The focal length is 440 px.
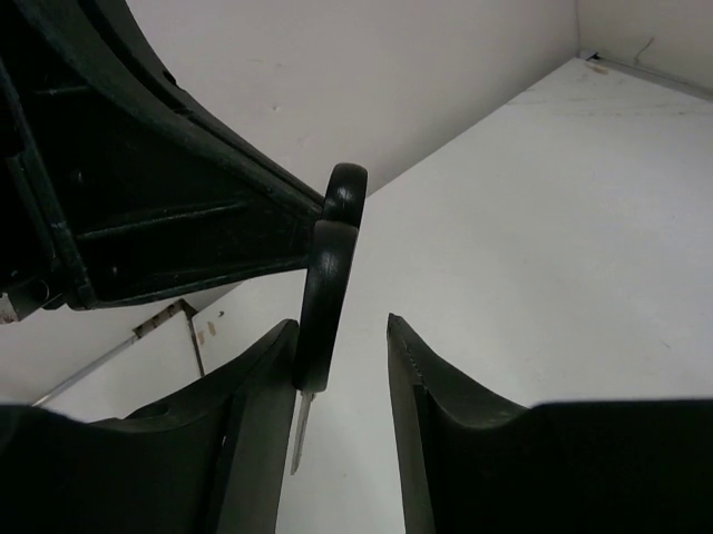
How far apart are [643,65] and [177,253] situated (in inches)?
27.71

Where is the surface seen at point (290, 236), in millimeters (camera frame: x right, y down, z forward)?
(-22, -11, 143)

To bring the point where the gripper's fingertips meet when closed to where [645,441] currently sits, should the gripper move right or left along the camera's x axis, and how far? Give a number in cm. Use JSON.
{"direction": "right", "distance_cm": 2.6}

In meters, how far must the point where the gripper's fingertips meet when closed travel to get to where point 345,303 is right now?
0.40

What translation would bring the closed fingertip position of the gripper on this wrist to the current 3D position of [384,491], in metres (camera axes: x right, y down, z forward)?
(0.029, 0.182, 0.249)

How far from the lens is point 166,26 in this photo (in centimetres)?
46.1

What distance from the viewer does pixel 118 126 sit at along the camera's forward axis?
4.87 inches

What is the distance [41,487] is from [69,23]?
119 millimetres

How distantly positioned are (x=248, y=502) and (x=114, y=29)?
13.2 centimetres

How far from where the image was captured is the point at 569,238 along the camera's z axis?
0.48 metres

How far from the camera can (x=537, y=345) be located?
0.42 m

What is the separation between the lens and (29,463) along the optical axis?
1.35 inches

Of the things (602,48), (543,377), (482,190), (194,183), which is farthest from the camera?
(602,48)

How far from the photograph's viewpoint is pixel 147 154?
128 mm

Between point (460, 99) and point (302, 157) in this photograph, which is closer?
point (302, 157)

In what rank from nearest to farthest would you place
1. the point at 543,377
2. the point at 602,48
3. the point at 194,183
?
the point at 194,183 → the point at 543,377 → the point at 602,48

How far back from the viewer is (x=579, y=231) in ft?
1.57

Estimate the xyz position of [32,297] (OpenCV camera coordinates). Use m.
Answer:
(-0.091, 0.008, 0.122)

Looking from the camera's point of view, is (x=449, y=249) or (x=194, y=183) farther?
(x=449, y=249)

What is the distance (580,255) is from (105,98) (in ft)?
1.50

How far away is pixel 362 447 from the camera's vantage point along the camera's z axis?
1.413 feet

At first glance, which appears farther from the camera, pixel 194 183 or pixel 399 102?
pixel 399 102

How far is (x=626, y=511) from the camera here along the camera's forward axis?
0.095 ft

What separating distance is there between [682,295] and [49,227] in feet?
1.55

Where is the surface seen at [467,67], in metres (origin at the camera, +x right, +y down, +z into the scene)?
(0.157, -0.294, 0.633)

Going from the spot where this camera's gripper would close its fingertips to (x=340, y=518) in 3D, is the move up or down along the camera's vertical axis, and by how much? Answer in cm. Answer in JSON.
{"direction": "down", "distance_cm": 20.8}

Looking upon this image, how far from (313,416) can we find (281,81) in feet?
1.31
